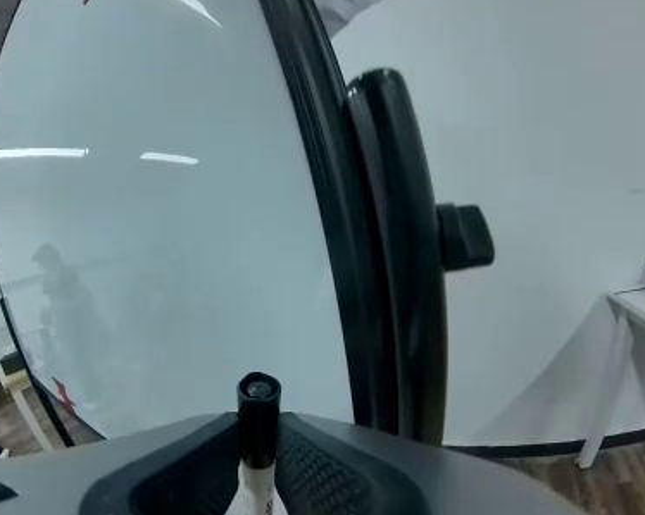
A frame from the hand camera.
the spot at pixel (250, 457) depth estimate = 89 mm
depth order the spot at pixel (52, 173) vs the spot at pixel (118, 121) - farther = the spot at pixel (52, 173)
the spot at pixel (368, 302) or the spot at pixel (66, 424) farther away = the spot at pixel (66, 424)
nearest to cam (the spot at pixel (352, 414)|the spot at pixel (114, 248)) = the spot at pixel (352, 414)
